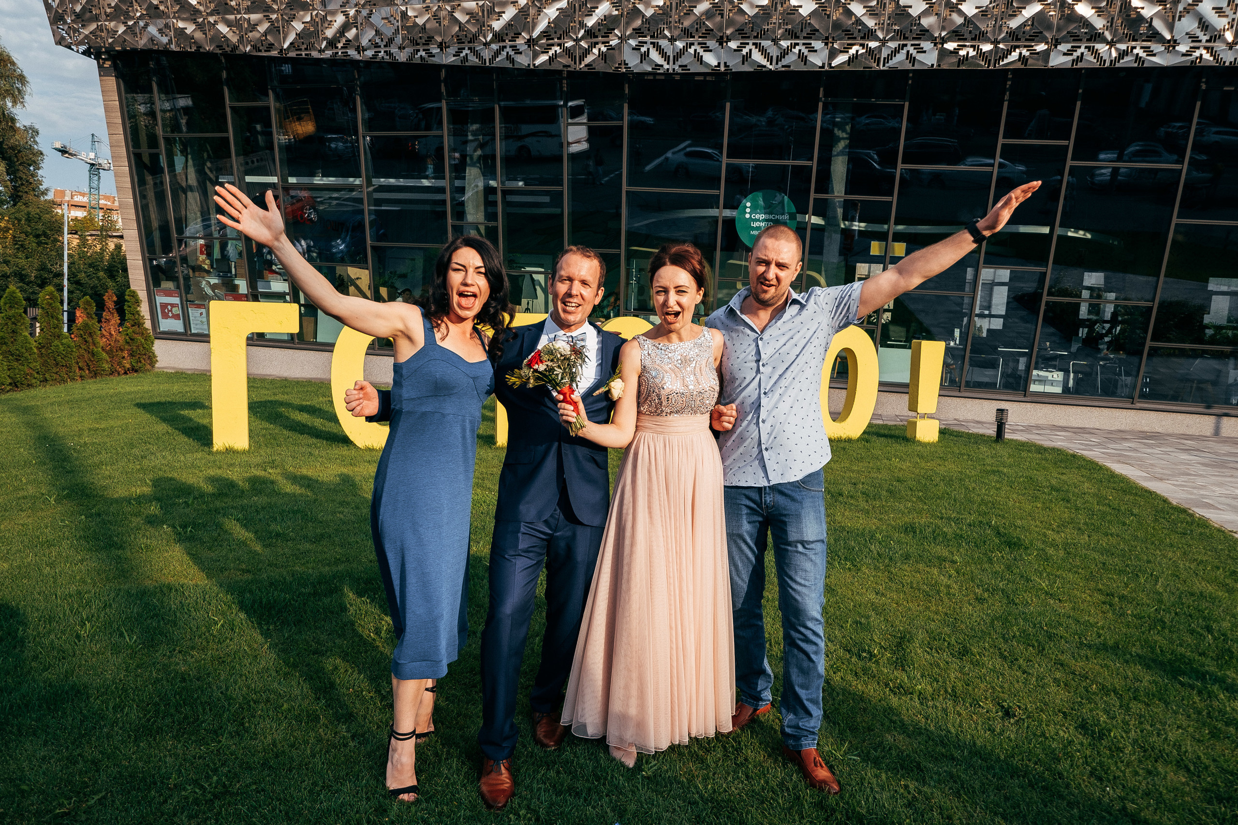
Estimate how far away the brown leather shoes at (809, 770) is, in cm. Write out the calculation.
Edges: (783, 747), (839, 793)
Physical span ≈ 24.6 cm
Apparent span = √((839 − 783)² + (793 − 747)²) = 72 px
Focal length ≈ 760 px
Depth = focal length × physical span / apparent span = 760 × 24.6 / 72 = 259.7 cm
